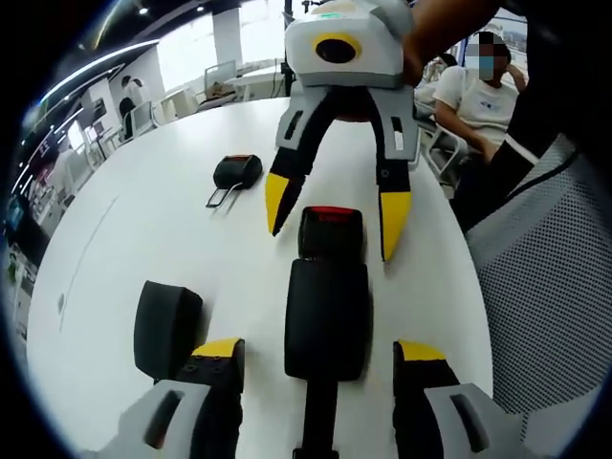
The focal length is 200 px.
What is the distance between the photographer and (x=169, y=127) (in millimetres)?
472

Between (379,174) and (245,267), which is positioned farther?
(245,267)

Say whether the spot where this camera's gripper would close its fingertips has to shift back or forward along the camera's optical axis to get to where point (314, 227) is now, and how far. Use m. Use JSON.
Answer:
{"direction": "forward", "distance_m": 0.038}

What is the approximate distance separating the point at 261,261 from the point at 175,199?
0.574ft

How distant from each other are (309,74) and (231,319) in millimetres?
197

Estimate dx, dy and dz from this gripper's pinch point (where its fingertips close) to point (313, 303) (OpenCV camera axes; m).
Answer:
(-0.004, -0.024, 0.002)

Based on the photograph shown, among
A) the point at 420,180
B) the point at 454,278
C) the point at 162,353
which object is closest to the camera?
the point at 162,353

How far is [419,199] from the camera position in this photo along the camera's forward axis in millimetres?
215

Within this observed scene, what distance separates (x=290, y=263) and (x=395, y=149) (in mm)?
120

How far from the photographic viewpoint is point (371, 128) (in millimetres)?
338

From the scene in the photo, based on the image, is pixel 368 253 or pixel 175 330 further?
pixel 368 253

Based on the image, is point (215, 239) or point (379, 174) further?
point (215, 239)

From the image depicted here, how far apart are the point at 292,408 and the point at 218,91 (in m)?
2.719

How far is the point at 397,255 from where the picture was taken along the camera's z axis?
6.71 inches

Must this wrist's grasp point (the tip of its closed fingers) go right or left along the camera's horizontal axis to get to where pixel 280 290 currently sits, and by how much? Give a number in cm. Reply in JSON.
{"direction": "left", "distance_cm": 3.0}

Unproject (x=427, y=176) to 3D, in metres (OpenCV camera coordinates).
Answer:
(0.162, -0.100, 0.245)

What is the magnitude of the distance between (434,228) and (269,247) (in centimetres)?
17.0

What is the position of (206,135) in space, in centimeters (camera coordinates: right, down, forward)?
(-24.2, -24.7, 35.5)

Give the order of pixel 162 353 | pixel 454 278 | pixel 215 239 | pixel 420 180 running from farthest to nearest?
pixel 420 180 > pixel 215 239 > pixel 454 278 > pixel 162 353

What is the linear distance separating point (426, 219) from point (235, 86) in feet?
8.125

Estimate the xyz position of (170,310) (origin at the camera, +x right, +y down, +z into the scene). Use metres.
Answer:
(-0.101, 0.045, 0.111)

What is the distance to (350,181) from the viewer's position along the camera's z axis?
231 millimetres

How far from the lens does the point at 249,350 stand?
0.412 ft

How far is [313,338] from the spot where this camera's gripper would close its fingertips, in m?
0.011

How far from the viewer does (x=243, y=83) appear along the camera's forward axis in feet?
4.271

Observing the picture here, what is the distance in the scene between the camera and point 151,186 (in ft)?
0.830

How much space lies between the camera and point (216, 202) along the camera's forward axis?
0.215 meters
